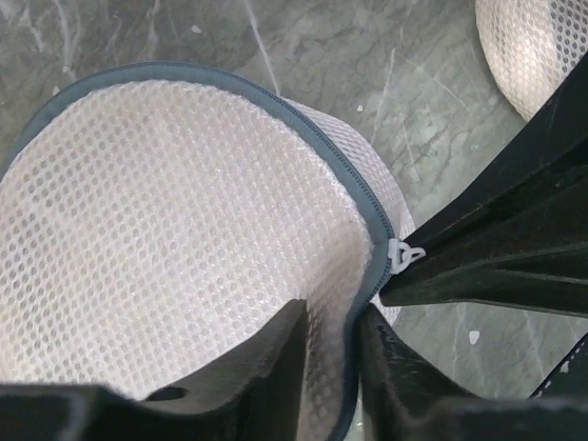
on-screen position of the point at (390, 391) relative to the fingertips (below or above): below
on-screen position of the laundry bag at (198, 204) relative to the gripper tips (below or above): above
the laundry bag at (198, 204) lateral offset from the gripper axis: left 4.5 centimeters
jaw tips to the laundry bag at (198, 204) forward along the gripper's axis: 2.8 centimeters
